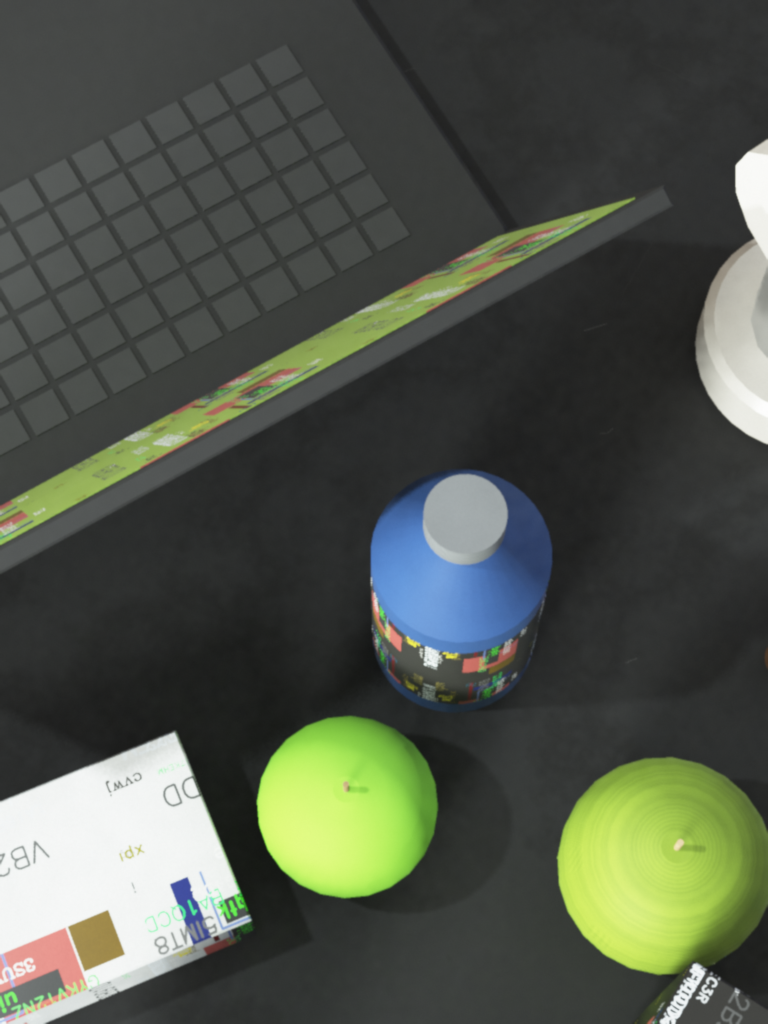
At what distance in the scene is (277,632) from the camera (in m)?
0.966

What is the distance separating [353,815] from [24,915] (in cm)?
13.6

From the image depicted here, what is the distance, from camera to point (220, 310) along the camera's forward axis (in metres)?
0.999

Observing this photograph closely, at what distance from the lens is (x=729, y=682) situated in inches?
37.73

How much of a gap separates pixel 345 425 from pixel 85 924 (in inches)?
9.71

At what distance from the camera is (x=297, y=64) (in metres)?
1.037

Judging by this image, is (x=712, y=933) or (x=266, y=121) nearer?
(x=712, y=933)

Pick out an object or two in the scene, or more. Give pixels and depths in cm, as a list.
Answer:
- bottle (458, 588): 83.3 cm

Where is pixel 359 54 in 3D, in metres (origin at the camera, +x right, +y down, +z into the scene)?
(-0.011, -0.209, 1.040)

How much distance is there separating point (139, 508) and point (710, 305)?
261 millimetres

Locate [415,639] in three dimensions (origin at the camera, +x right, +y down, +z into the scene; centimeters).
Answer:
(1.2, 4.8, 86.3)

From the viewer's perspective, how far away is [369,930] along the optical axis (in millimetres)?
926

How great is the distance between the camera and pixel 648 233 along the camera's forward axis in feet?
3.360

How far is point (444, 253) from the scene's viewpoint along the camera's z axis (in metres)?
1.008

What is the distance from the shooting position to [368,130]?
40.45 inches

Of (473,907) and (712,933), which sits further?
(473,907)

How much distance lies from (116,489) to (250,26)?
0.349m

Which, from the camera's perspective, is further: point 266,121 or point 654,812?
point 266,121
